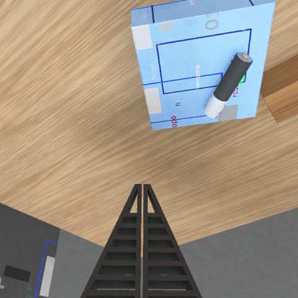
(1) How much more forward travel do the fingers need to be level with the box at pixel (199, 56)?
A) 0.138 metres
B) 0.070 metres
C) 0.035 metres
D) 0.018 metres
Solution: B
(2) Distance, please: fingertips to the battery at pixel (228, 84).
A) 0.082 metres
B) 0.039 metres
Solution: A
(3) You're trying to reach the box at pixel (199, 56). Move left or right?
A) right
B) left
Solution: A
